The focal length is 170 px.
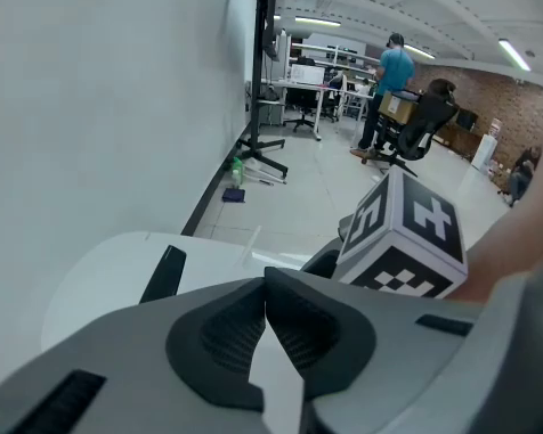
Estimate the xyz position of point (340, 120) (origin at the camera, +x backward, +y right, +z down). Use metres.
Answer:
(-3.115, 1.481, -1.979)

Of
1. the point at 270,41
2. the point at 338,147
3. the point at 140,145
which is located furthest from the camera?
the point at 338,147

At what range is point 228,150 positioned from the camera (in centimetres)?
142.8

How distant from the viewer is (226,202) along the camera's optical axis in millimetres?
1180

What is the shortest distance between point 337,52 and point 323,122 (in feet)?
7.234

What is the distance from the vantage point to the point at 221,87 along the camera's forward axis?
3.145 ft

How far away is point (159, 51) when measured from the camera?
342 millimetres

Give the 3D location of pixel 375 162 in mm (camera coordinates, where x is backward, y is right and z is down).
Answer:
(-1900, 1310, -642)

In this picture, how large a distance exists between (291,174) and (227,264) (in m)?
1.282

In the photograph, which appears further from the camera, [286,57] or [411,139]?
[286,57]

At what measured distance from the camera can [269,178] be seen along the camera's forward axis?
1.413 m

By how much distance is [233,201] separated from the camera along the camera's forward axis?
1.188 meters

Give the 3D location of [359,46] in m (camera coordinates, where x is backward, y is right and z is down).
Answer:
(-3.136, 2.635, -4.672)

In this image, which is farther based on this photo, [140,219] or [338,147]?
[338,147]

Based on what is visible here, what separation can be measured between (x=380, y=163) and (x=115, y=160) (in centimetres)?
241.0

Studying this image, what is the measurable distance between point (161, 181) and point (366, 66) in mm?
5378

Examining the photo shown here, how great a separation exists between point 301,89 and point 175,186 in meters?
2.385

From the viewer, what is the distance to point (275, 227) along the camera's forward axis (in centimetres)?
108.7

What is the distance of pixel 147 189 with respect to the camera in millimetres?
508

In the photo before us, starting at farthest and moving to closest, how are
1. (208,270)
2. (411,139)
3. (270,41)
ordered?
(411,139) → (270,41) → (208,270)

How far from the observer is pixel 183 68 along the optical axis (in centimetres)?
50.3

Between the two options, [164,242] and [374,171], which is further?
[374,171]

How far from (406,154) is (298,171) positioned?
3.469 feet
